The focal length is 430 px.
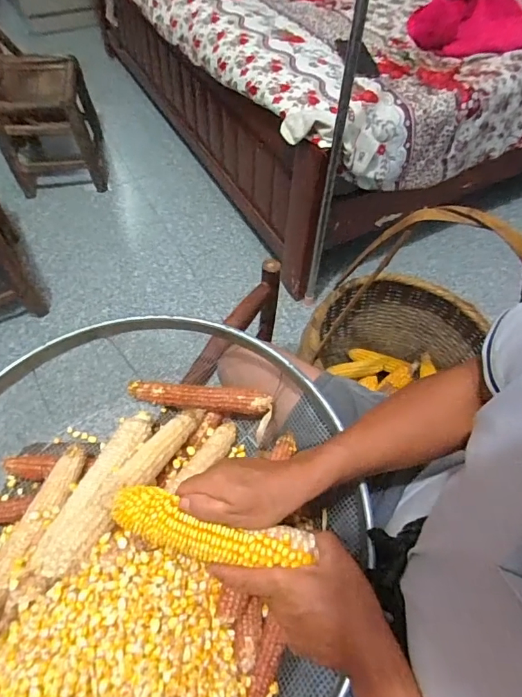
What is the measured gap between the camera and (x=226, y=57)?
3.313 ft

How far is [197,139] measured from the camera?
143.0 centimetres

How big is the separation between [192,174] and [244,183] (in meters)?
0.35

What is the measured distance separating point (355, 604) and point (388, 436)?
0.15 metres

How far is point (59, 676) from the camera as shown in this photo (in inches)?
16.40

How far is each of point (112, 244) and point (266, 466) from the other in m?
1.10

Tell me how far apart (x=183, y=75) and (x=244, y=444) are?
1.18m

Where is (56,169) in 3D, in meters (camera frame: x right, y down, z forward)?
(-0.673, -0.591, 1.417)

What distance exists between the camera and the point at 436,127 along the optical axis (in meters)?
0.96

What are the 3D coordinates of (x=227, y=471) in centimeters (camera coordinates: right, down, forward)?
(-3.3, 12.0, 43.4)

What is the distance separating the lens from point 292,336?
1.16 m

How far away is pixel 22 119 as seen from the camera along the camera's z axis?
4.171ft

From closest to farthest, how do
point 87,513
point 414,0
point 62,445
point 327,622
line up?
point 327,622, point 87,513, point 62,445, point 414,0

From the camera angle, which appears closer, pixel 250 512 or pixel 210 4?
pixel 250 512

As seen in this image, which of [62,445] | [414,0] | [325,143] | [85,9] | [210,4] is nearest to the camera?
[62,445]

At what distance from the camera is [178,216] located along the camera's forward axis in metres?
1.41

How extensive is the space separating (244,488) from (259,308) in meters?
0.41

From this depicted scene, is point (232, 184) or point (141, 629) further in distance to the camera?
point (232, 184)

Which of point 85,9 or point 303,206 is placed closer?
point 303,206

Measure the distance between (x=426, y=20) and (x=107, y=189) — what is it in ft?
3.57

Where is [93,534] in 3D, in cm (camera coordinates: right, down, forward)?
(-17.6, 19.4, 47.0)

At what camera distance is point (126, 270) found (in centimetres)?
127.8

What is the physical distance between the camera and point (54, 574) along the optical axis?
444 millimetres
